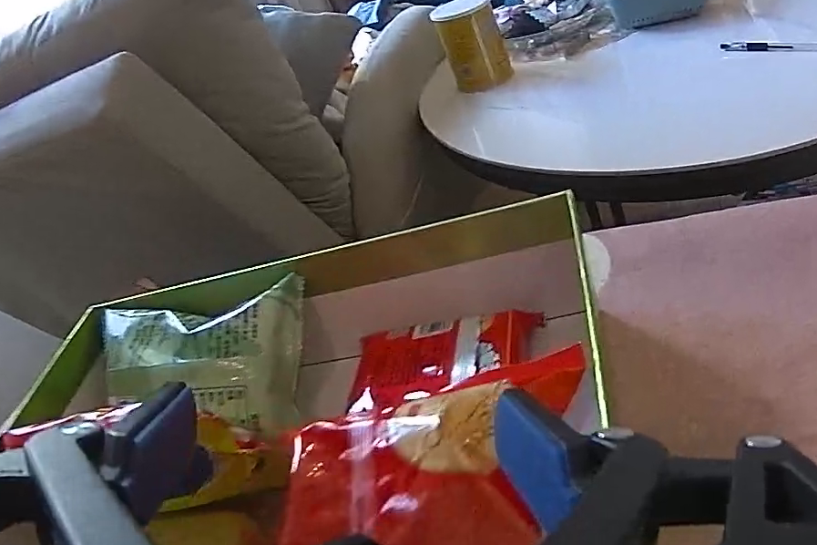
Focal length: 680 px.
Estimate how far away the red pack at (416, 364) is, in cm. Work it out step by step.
Actual size ≈ 7.9 cm
Opposite edges: (356, 375), (527, 344)
Size in the image = sqrt((527 - 356)^2 + (375 - 344)^2) = 174 px
Depth = focal length * actual size / size in the image = 680 * 7.9 / 174 = 30.9 cm
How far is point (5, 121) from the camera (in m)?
0.574
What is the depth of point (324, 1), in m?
2.282
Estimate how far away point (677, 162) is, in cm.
56.2
